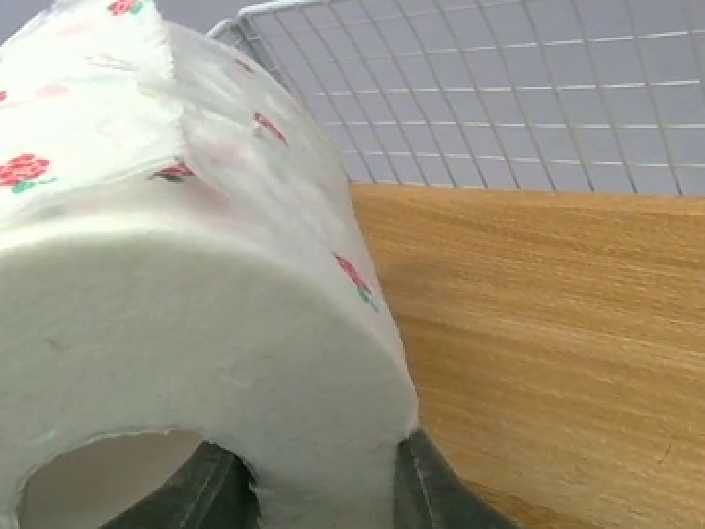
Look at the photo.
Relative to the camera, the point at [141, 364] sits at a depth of 0.108 m.
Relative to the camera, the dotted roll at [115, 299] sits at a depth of 0.103 m.
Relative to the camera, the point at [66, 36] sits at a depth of 0.168 m.
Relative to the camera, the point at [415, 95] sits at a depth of 0.247 m.
